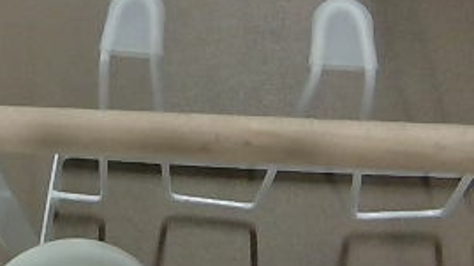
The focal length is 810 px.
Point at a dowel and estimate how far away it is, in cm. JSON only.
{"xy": [138, 136], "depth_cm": 23.0}
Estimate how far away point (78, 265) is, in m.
0.263
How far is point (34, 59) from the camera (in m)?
0.451
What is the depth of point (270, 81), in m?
0.432
